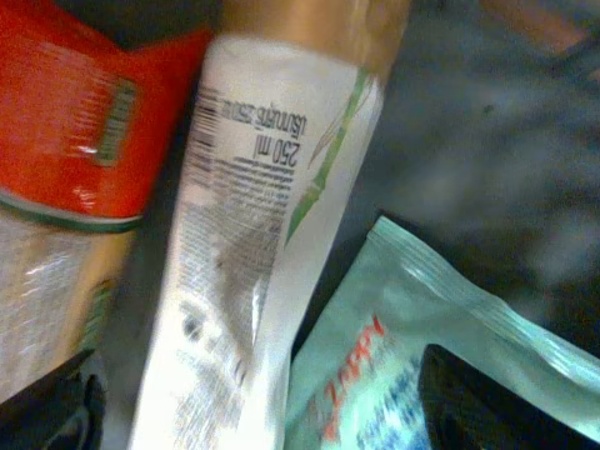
The gripper backs away from the green wipes pack at [406, 305] by moving to the left.
Horizontal move in the image needed to bring the green wipes pack at [406, 305] to the packet at [43, 113]: left.
Toward the packet at [43, 113], the green wipes pack at [406, 305] must move in the image in this vertical direction: up.
